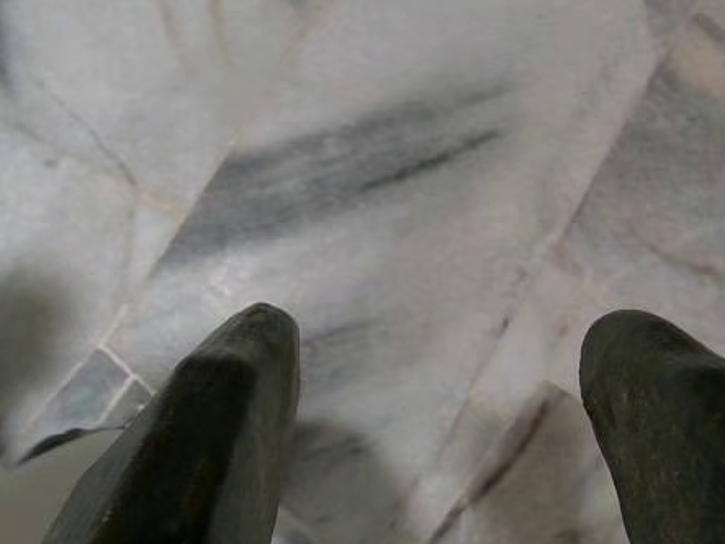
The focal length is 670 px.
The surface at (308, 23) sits 65.5 centimetres from the camera.
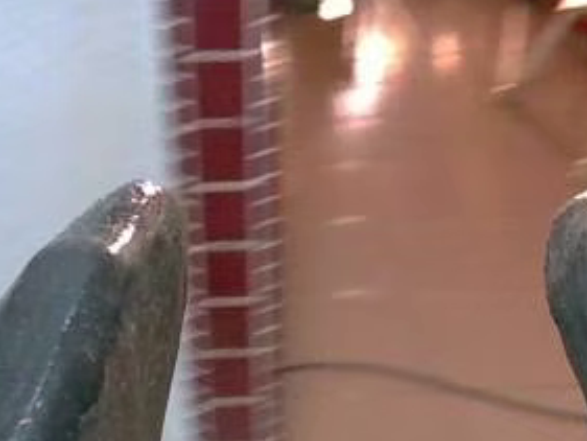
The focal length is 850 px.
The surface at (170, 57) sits 57.7 centimetres from the camera.
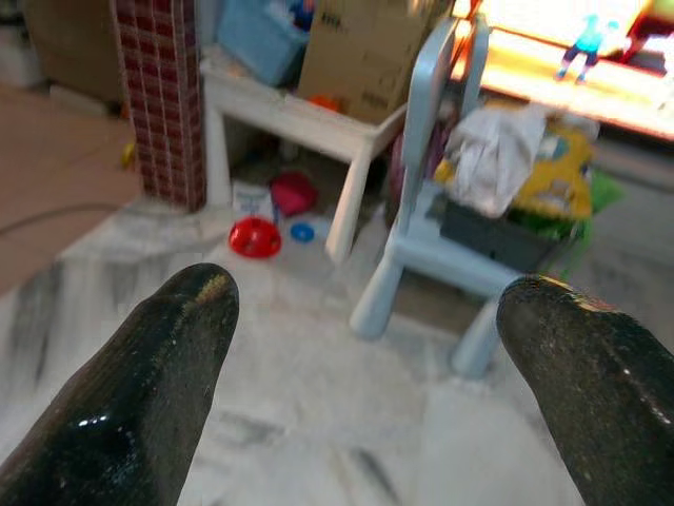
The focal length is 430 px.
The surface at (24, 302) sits 92.8 centimetres from the camera.
